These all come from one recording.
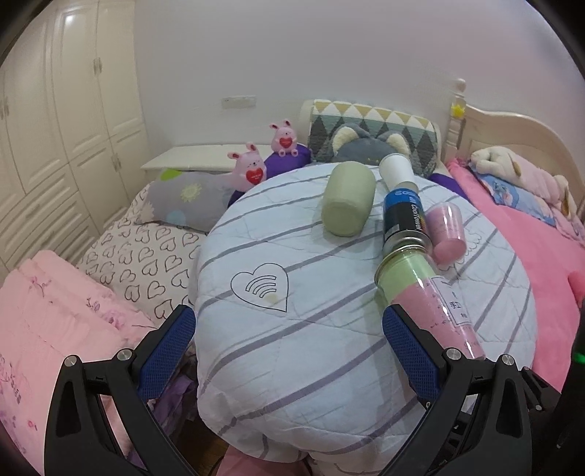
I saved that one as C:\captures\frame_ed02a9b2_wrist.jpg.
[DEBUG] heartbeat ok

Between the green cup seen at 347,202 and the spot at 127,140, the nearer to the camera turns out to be the green cup seen at 347,202.
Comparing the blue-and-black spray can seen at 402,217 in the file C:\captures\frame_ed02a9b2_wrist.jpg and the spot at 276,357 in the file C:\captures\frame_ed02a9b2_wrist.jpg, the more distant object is the blue-and-black spray can seen at 402,217 in the file C:\captures\frame_ed02a9b2_wrist.jpg.
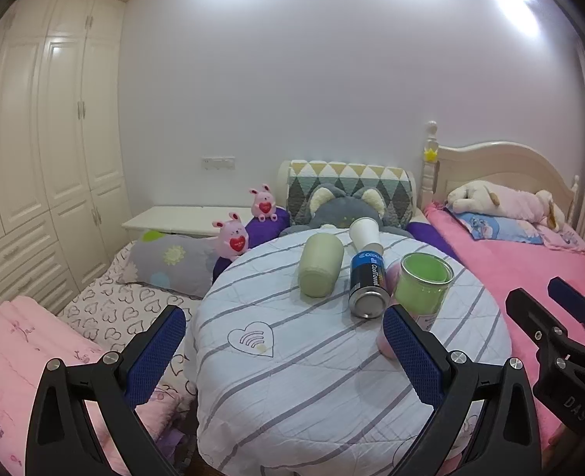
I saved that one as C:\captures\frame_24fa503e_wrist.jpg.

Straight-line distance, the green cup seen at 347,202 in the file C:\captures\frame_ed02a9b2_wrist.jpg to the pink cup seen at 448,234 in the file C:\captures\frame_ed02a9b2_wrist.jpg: 14.0 cm.
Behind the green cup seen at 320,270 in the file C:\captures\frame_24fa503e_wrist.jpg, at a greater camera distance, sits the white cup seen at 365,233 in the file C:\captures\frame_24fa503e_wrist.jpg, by 12.4 cm.
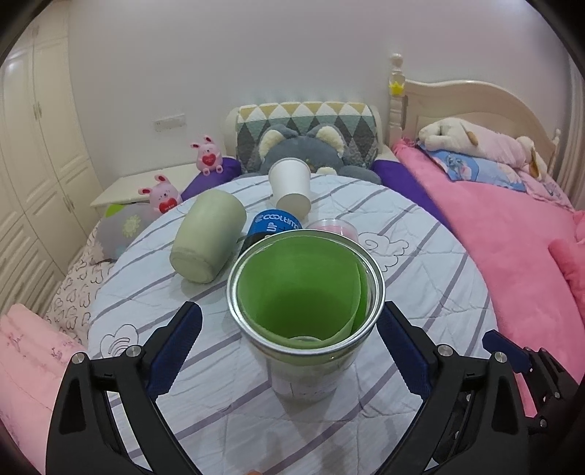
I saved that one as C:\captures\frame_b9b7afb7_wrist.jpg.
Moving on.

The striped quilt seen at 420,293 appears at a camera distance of 21.9 cm.
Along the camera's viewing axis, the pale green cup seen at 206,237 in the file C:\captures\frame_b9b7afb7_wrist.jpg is 23.7 cm out.
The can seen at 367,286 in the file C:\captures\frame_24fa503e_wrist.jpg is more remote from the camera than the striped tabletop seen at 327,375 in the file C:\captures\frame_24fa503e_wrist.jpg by 7.3 cm.
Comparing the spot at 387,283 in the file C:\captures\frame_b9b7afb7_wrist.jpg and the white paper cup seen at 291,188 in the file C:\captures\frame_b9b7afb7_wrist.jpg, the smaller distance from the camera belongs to the spot at 387,283 in the file C:\captures\frame_b9b7afb7_wrist.jpg.
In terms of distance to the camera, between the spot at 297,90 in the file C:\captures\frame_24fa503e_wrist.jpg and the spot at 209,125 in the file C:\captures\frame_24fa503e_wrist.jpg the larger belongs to the spot at 209,125 in the file C:\captures\frame_24fa503e_wrist.jpg.
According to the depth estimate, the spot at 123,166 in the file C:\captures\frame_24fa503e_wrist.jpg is 156.4 cm from the camera.
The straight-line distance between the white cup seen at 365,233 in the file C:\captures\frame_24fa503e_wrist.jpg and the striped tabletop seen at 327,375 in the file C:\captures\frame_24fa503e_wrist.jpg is 31.7 cm.
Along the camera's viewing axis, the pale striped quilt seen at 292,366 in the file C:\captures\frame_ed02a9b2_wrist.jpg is 17.2 cm out.
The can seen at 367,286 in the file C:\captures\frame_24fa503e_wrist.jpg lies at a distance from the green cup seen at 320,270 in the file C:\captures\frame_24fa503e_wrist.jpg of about 8.0 cm.
